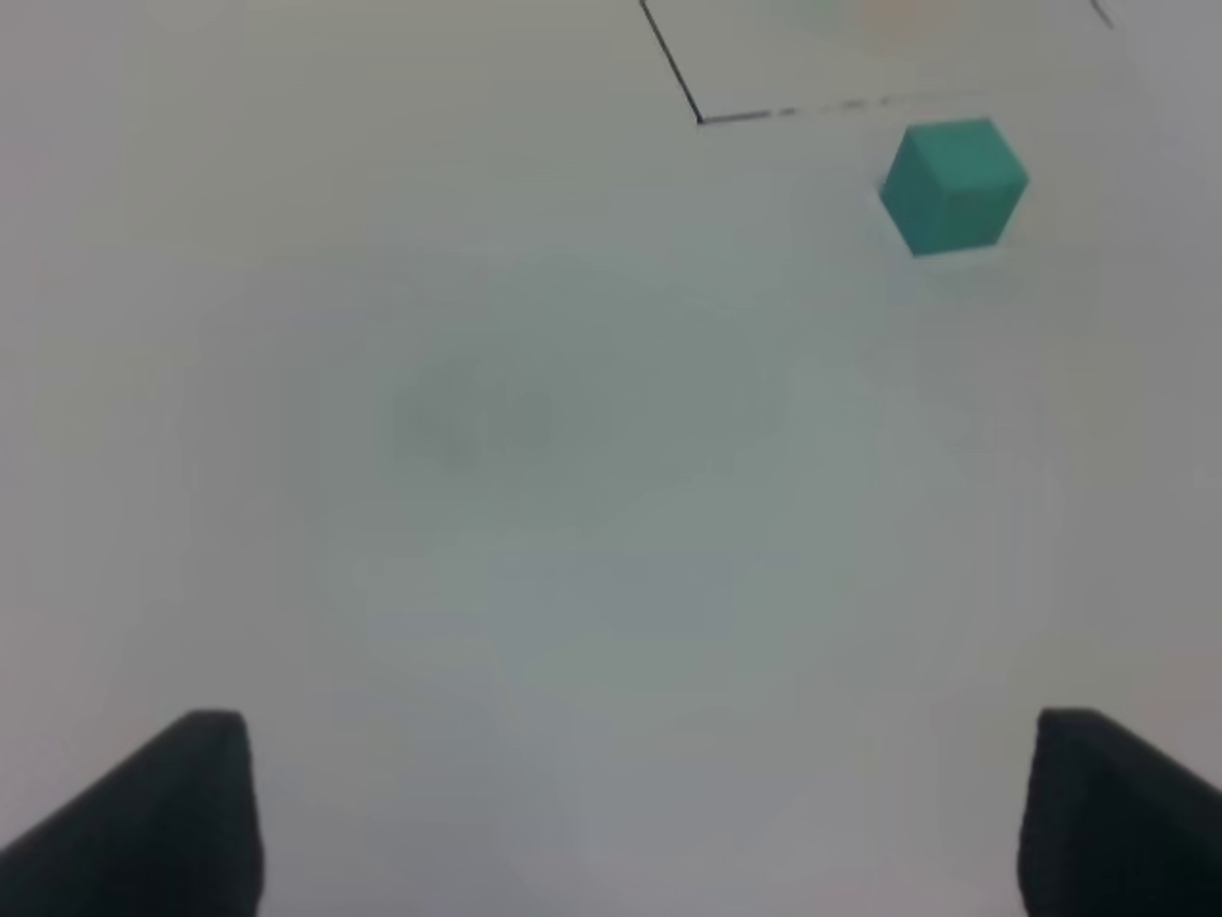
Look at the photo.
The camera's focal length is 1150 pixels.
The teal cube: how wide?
About 0.062m.
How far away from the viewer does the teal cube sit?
About 0.476m.
